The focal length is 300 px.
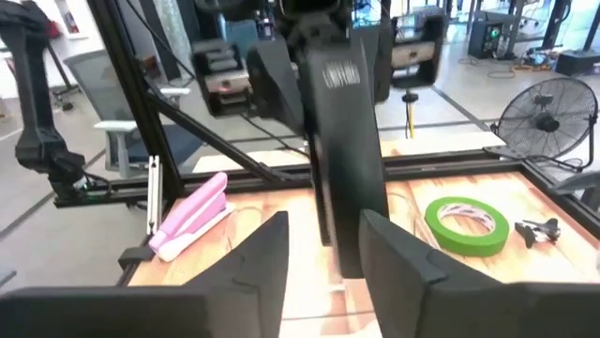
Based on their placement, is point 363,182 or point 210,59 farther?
point 210,59

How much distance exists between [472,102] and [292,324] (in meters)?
3.402

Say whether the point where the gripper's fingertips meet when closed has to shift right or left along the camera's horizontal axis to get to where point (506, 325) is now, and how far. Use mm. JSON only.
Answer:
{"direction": "right", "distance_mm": 19}

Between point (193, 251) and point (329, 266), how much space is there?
0.233 m

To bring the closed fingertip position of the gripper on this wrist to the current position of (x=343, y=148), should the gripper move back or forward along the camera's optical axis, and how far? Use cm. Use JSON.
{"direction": "forward", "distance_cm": 4.7}

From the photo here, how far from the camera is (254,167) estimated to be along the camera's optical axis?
61.6 cm

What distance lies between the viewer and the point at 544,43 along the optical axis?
3938 mm

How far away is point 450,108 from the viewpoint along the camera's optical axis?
120.29 inches

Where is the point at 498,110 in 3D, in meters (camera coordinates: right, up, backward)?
(1.942, 0.584, -2.892)

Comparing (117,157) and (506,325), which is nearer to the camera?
(506,325)

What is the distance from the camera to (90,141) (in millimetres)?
3201

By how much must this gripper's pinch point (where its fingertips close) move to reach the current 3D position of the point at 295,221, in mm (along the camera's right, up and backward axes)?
(-13, -73, -444)

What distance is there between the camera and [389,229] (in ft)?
0.284

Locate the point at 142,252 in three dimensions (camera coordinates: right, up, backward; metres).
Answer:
(-0.262, -0.138, -0.513)

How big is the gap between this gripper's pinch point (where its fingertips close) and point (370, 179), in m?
0.057

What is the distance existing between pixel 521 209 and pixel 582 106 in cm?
192.7

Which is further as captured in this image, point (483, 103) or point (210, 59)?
point (483, 103)

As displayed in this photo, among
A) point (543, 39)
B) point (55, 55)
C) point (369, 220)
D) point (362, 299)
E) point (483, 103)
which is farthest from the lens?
point (55, 55)

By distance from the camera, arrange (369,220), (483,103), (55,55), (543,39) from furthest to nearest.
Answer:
(55,55)
(543,39)
(483,103)
(369,220)

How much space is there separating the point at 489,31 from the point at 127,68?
16.712 ft

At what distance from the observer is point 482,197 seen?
551mm

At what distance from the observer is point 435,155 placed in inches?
25.72

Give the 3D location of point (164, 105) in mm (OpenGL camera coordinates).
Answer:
(-240, 118, -547)

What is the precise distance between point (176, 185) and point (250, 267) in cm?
62.3

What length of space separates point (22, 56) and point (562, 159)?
2683mm

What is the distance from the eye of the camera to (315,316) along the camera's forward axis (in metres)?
0.390

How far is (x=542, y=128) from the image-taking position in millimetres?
1871
